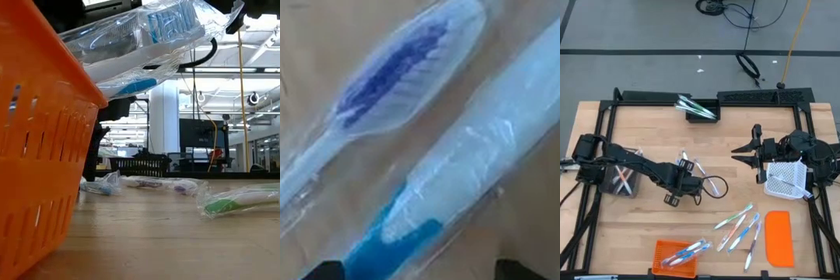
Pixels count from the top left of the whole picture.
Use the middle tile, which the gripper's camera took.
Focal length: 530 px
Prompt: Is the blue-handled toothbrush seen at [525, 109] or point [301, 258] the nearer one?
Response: The blue-handled toothbrush seen at [525, 109]

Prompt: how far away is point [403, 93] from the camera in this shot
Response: 0.097 metres

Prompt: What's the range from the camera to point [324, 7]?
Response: 0.102 metres

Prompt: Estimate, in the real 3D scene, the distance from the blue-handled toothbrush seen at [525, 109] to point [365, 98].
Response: 0.029 metres

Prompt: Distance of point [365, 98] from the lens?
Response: 0.099 metres

